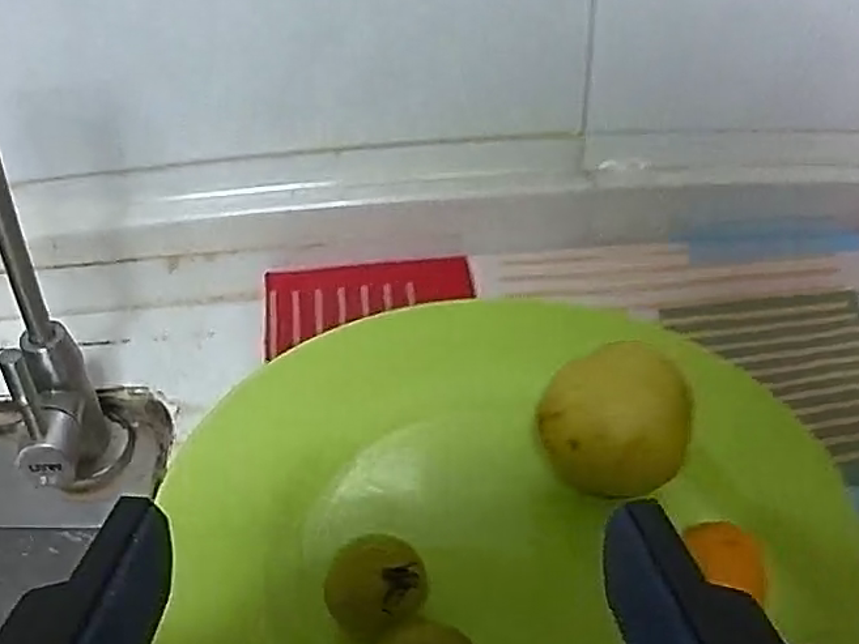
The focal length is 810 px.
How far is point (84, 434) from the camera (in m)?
0.28
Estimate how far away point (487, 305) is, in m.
0.31
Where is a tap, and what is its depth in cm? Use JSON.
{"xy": [72, 446], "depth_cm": 26.1}
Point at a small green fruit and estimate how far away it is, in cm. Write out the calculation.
Pixel: (378, 575)
Endpoints: (330, 611), (418, 556)
Apparent size = sqrt((418 - 330)**2 + (611 - 556)**2) = 104 px
Actual size ~ 2.8 cm
Depth = focal length * actual size / apparent size = 810 * 2.8 / 104 = 21.8 cm
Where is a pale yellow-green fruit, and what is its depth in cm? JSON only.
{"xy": [617, 410], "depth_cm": 23.0}
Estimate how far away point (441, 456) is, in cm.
26.6
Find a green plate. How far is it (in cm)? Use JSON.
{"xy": [399, 422], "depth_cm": 27.5}
